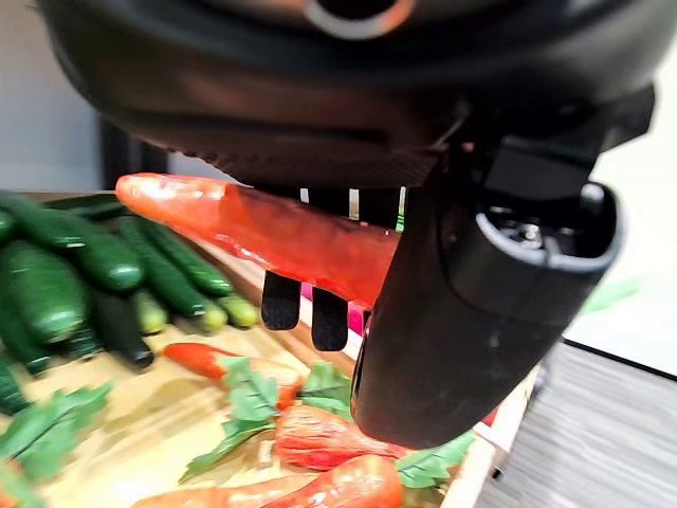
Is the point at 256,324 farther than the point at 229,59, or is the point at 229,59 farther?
the point at 256,324

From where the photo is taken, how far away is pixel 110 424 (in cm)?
22.9

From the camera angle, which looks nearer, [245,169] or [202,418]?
[245,169]

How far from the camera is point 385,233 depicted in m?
0.095

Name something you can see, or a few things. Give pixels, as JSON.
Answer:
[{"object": "carrot", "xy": [264, 229]}]

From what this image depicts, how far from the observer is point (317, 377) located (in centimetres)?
28.4

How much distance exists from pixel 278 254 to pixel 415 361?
5.4 cm

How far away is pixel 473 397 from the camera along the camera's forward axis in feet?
0.217

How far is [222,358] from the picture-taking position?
0.956ft

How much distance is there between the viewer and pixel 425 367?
65mm

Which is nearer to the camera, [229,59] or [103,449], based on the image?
[229,59]

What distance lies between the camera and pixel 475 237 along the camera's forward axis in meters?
0.049

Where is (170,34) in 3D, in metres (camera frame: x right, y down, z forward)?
(-0.023, -0.029, 0.039)

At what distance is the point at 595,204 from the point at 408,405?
54mm

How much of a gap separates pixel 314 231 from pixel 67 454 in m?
0.236

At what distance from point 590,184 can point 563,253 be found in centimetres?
1.3

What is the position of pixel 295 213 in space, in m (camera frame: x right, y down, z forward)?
(-0.018, -0.016, 0.096)

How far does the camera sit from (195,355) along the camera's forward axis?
0.298 metres
